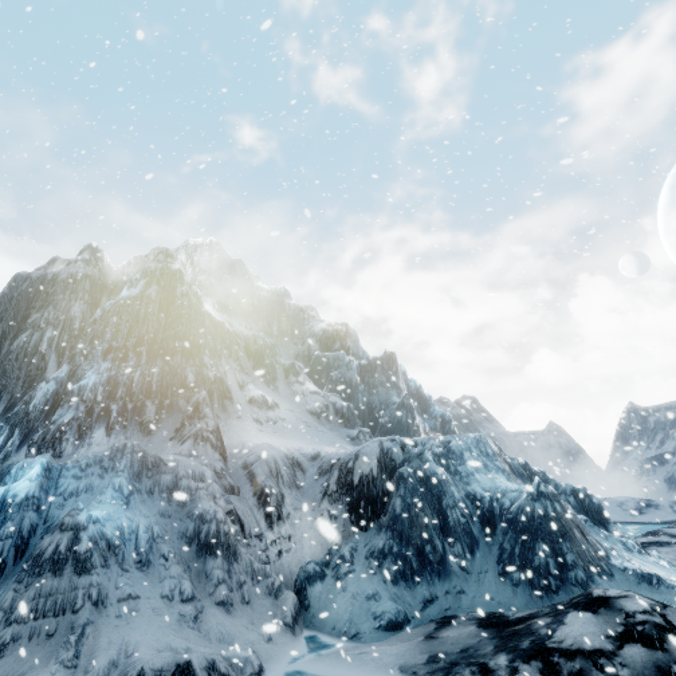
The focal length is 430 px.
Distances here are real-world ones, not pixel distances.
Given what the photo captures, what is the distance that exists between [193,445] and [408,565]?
26.9ft

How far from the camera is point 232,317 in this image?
126 ft

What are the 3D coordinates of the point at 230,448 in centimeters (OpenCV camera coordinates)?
(-481, 487, 1893)

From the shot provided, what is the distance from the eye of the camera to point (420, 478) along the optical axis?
48.6 feet

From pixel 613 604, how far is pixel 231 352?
2482 cm

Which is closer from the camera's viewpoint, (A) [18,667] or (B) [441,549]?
(A) [18,667]

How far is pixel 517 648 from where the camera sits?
816cm

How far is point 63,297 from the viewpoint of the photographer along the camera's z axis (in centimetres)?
3284

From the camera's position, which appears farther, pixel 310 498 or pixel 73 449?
pixel 73 449

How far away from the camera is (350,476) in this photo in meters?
15.5

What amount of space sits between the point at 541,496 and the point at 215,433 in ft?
37.2

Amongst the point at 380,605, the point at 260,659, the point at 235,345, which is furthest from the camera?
the point at 235,345

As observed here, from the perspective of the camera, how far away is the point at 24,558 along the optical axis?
31.9ft

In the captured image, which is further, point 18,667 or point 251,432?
point 251,432

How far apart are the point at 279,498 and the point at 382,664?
6492mm

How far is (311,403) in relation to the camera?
2960 centimetres

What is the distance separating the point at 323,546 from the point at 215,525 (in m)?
3.99

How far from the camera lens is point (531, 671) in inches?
297

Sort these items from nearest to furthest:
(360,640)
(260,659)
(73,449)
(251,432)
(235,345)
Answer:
(260,659) < (360,640) < (73,449) < (251,432) < (235,345)

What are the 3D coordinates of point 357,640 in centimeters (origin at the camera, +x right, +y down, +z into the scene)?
(40, 688, 1024)

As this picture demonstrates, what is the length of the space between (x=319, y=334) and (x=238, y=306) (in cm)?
852

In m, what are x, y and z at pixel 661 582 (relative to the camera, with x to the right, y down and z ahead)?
(7.71, 5.85, 11.15)

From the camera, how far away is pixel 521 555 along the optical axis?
1236 cm
